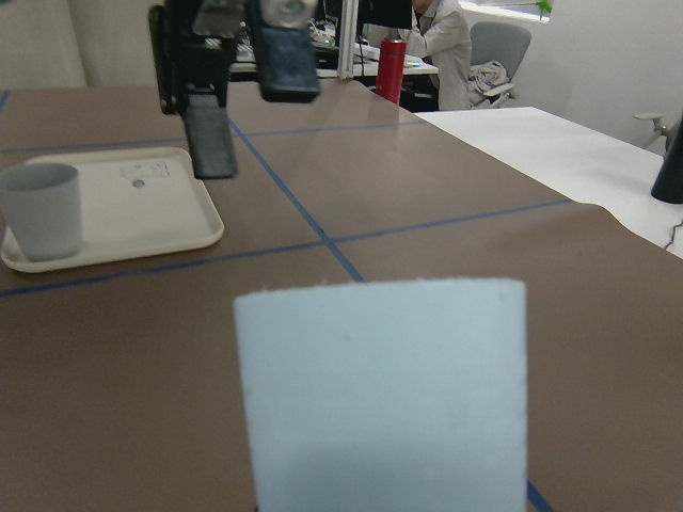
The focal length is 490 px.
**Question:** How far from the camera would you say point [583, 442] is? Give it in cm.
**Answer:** Around 36.0 centimeters.

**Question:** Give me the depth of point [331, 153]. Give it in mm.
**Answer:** Depth: 839 millimeters.

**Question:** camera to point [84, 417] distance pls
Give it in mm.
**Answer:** Roughly 347 millimeters.

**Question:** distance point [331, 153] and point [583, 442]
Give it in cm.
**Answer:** Just about 60.3 centimeters.

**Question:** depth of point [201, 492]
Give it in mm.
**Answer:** Looks like 306 millimeters.

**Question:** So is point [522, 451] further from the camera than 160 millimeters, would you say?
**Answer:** no

